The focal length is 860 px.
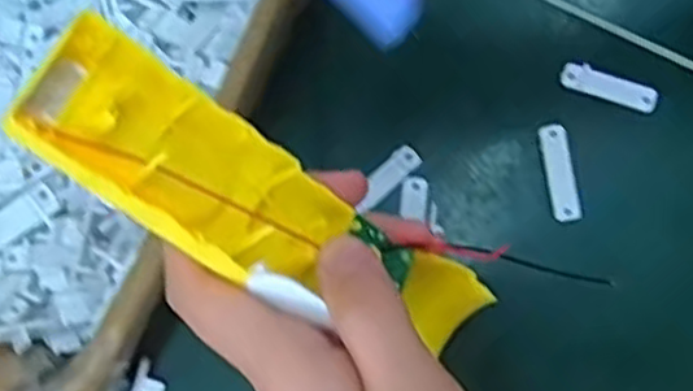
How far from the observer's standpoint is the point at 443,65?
35.5cm

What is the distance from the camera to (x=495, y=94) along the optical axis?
1.155 ft

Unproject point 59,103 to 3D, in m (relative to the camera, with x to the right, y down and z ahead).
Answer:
(-0.078, -0.025, 0.233)

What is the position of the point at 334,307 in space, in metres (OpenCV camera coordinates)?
(-0.003, 0.031, 0.239)

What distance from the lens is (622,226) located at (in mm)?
338

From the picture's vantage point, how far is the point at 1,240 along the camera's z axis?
0.30 metres

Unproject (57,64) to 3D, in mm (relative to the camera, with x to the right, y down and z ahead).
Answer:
(-79, -36, 236)

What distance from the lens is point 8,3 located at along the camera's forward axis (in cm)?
32.9

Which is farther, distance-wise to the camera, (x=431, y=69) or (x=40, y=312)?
(x=431, y=69)

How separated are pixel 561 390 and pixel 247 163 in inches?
6.07

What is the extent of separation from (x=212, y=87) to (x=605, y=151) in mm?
158

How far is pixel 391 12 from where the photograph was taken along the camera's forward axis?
0.775 feet

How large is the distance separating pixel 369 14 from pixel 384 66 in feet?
0.40

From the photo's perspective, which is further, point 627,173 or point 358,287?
point 627,173

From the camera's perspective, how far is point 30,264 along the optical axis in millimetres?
303

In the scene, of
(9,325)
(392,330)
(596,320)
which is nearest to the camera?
(392,330)

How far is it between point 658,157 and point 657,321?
0.06m

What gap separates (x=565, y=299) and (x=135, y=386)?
0.17 metres

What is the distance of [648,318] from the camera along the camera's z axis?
13.08 inches

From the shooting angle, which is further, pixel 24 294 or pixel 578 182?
pixel 578 182

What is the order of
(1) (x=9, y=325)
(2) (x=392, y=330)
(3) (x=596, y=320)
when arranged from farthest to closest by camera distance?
(3) (x=596, y=320) > (1) (x=9, y=325) > (2) (x=392, y=330)

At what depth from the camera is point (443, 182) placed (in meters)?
0.34

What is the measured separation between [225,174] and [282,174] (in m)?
0.02
